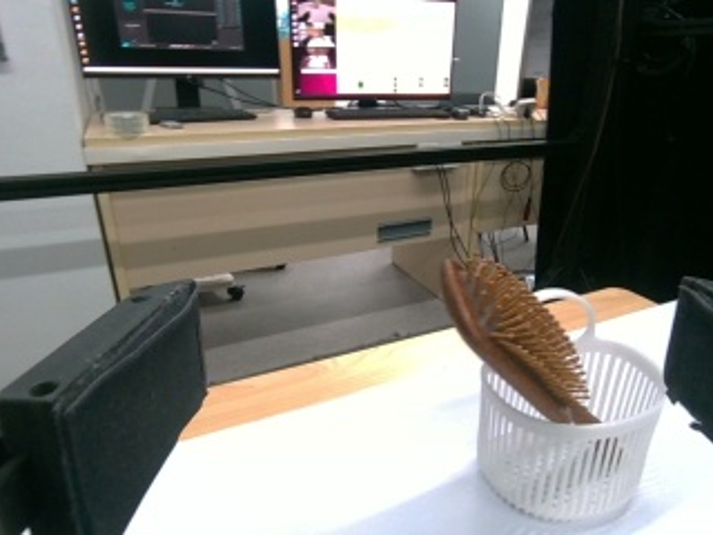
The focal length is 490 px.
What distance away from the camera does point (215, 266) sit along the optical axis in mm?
1474

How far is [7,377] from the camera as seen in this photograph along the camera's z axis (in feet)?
4.32

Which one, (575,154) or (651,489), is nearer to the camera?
(651,489)

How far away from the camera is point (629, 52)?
4.284 ft

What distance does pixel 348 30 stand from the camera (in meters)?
1.66

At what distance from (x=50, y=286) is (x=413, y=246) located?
1.34 m

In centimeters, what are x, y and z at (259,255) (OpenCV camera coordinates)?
(-29.7, -3.8, 151.3)

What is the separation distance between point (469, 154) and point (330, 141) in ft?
1.31

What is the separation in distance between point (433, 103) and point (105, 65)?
1110 millimetres

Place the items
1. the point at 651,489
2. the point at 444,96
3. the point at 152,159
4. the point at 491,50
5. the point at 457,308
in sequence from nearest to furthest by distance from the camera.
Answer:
the point at 457,308, the point at 651,489, the point at 152,159, the point at 444,96, the point at 491,50

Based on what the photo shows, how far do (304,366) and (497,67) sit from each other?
17.015ft

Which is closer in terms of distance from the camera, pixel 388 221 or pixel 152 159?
pixel 152 159

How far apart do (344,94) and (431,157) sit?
0.64 meters

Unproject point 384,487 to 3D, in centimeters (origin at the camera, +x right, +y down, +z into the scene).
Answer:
(2.2, 16.9, 37.1)

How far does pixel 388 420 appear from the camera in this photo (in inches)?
17.40

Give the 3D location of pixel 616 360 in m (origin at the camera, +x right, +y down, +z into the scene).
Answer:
(0.212, 0.075, 0.382)

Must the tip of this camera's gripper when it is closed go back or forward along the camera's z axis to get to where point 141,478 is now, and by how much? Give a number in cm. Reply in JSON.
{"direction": "back", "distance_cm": 4.0}

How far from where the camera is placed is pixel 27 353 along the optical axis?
131.0 cm

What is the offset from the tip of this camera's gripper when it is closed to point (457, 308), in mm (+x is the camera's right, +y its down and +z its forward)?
(41, 15, 154)

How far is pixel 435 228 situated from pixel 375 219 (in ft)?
0.79

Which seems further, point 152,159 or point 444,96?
point 444,96

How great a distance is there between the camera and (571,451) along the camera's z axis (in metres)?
0.30

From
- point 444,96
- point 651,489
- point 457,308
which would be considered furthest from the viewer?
point 444,96

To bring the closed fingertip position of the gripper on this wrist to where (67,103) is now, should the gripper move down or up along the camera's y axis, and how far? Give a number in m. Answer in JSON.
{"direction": "up", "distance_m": 0.388}

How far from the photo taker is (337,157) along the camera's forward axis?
1.15 metres

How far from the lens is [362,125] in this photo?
1505 millimetres

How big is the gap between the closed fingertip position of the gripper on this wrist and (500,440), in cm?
26.4
